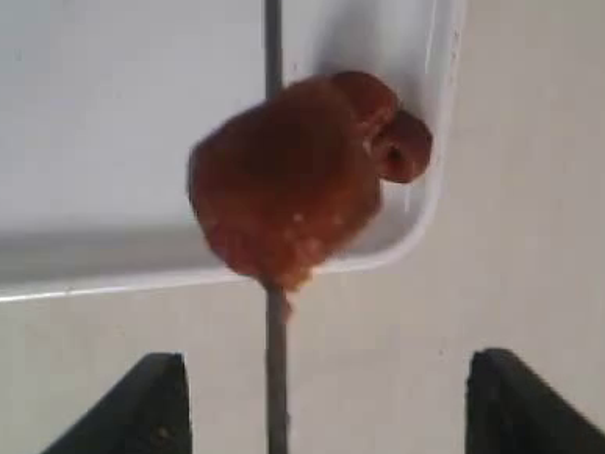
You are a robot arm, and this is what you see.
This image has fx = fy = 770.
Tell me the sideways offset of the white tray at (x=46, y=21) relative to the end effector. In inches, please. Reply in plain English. Centering the tool tip on the white tray calls for a sideways translation of 3.3in left.
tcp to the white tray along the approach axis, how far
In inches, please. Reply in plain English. Ignoring sideways offset, the white tray is ahead of the fingertips along the gripper's axis by 5.5in.
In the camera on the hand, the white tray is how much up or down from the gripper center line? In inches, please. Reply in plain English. Looking through the wrist camera, the vertical separation between the gripper's forward line and the white tray is 1.6in up.
